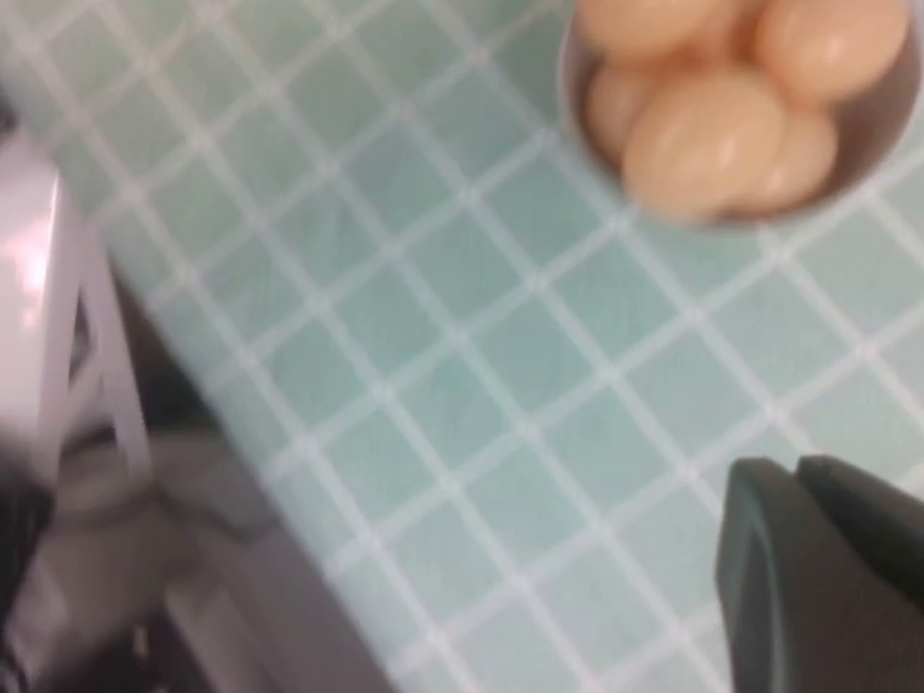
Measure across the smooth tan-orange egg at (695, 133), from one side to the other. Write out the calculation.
Real span ≈ 4.4 cm
Edges: (656, 94), (749, 187)
Apparent span = √((749 − 656)² + (187 − 94)²) = 132 px
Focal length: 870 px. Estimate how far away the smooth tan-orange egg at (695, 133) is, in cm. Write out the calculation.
Distance from the camera = focal length × real span / apparent span = 870 × 4.4 / 132 = 29.0 cm
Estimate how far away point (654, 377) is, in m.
0.34
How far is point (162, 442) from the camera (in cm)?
37.4
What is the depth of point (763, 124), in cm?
27.0
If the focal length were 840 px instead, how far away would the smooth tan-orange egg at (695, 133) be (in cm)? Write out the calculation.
Distance from the camera = focal length × real span / apparent span = 840 × 4.4 / 132 = 28.0 cm
